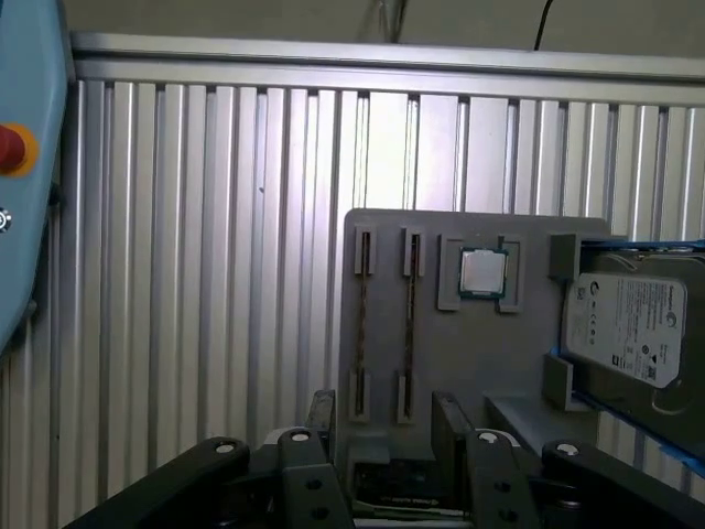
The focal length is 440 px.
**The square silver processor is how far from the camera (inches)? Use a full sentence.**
From where the picture was taken, the square silver processor is about 12.8 in away.

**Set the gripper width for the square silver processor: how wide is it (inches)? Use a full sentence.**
From the image, the width of the square silver processor is estimated at 1.3 in.

